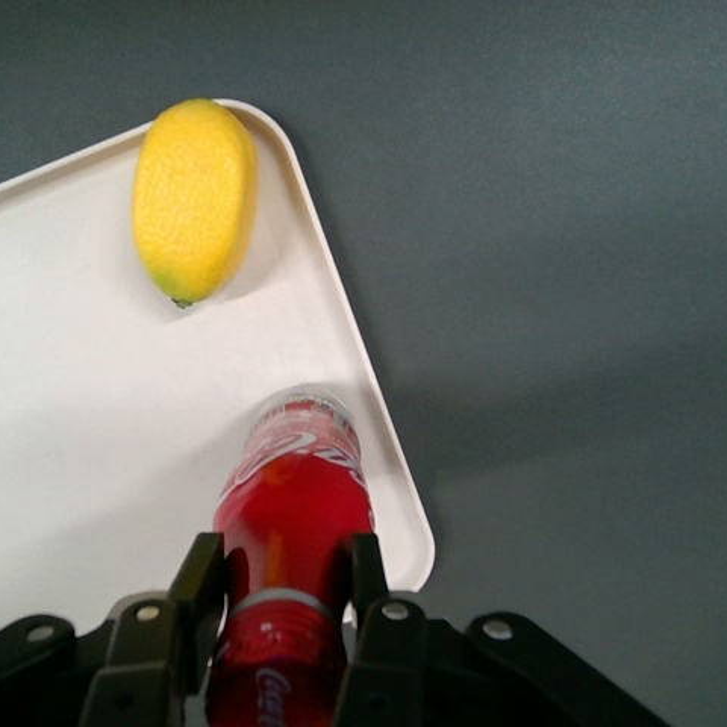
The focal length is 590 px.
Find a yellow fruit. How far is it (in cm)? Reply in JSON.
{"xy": [196, 199], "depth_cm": 22.3}
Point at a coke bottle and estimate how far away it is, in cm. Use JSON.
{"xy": [290, 521], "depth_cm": 14.4}
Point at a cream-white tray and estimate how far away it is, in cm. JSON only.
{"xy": [23, 439], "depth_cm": 28.8}
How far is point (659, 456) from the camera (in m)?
0.292
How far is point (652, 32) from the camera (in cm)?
25.6
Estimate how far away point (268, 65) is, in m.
0.260
